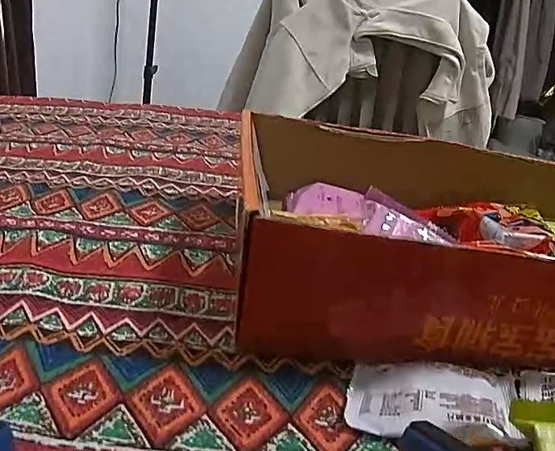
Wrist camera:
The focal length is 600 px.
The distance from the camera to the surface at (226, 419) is 243 mm.
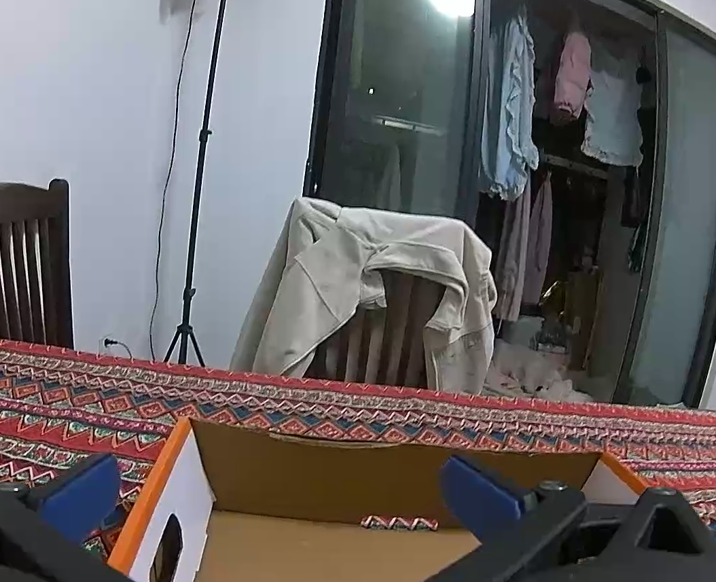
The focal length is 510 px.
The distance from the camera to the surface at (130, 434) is 408 mm.
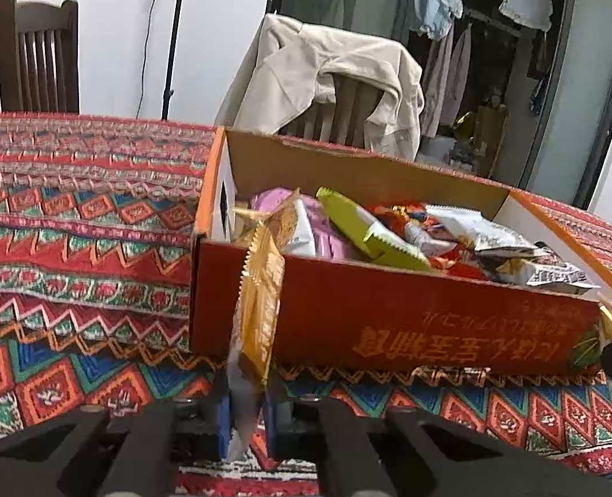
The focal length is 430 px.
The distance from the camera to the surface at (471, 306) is 218 mm.
